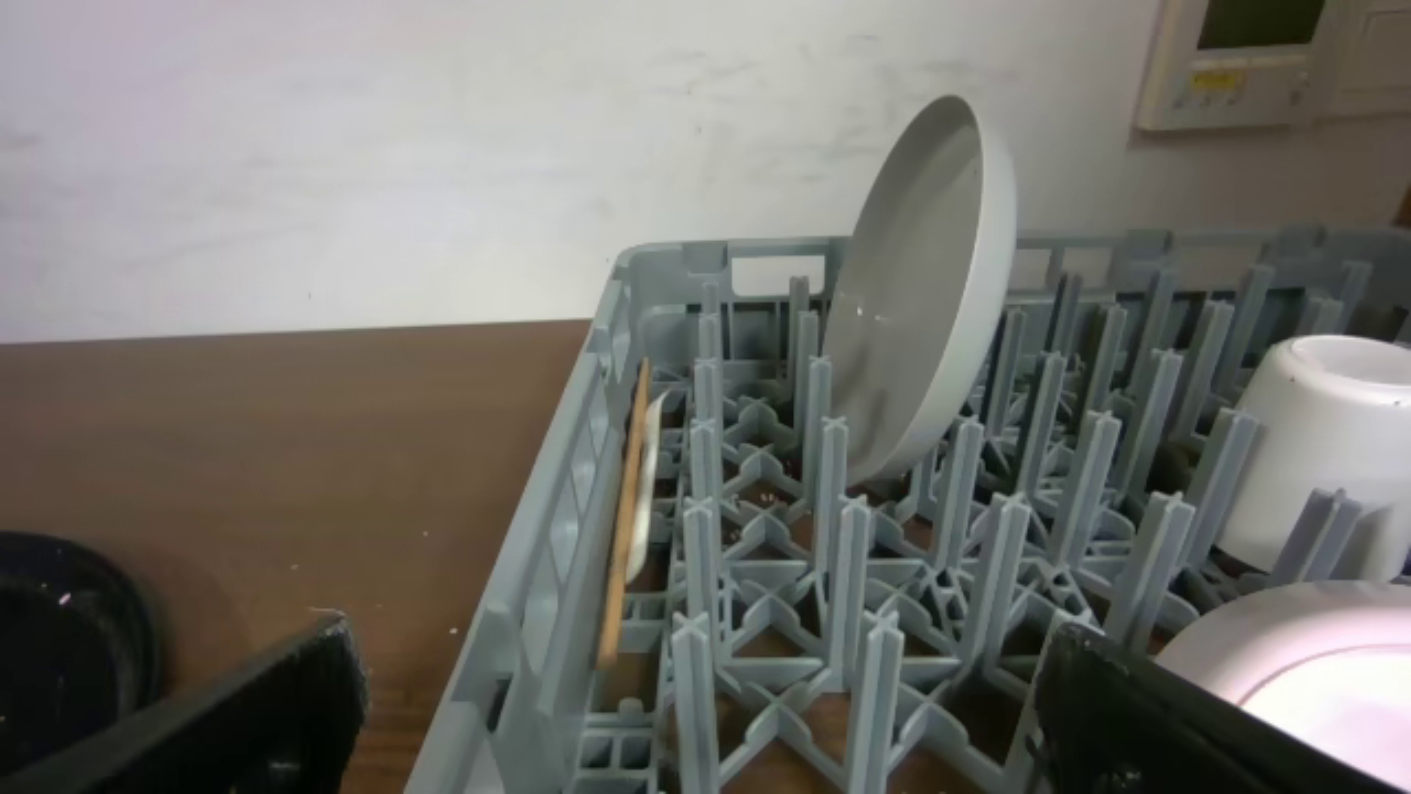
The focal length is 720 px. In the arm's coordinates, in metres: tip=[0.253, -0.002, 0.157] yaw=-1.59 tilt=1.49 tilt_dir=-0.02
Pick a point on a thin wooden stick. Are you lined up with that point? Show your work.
Thin wooden stick: pixel (609, 636)
Going straight down, the gripper lands: below the image
Gap right in the image ≈ -0.042 m
Gap up in the image ≈ 0.129 m
Image right, in the arm's axes = (cos(yaw), sin(yaw)) = (cos(-1.59), sin(-1.59)) = (-0.019, -1.000)
Image up, in the arm's axes = (-sin(yaw), cos(yaw)) = (1.000, -0.019)
Move = gap right × image right + gap up × image up = -0.042 × (-0.019, -1.000) + 0.129 × (1.000, -0.019) = (0.130, 0.040) m
Goal = tip + move = (0.253, -0.002) + (0.130, 0.040) = (0.383, 0.038) m
Distance to move = √(0.130² + 0.040²) = 0.136 m
Lined up (within 0.02 m)? 0.136 ≥ 0.02, so no
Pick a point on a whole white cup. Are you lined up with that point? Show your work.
Whole white cup: pixel (1326, 398)
Going straight down, the gripper lands: below the image
Gap right in the image ≈ 0.228 m
Gap up in the image ≈ 0.164 m
Image right, in the arm's axes = (cos(yaw), sin(yaw)) = (cos(-1.59), sin(-1.59)) = (-0.019, -1.000)
Image up, in the arm's axes = (-sin(yaw), cos(yaw)) = (1.000, -0.019)
Move = gap right × image right + gap up × image up = 0.228 × (-0.019, -1.000) + 0.164 × (1.000, -0.019) = (0.160, -0.231) m
Goal = tip + move = (0.253, -0.002) + (0.160, -0.231) = (0.413, -0.233) m
Distance to move = √(0.160² + (-0.231)²) = 0.281 m
Lined up (within 0.02 m)? 0.281 ≥ 0.02, so no
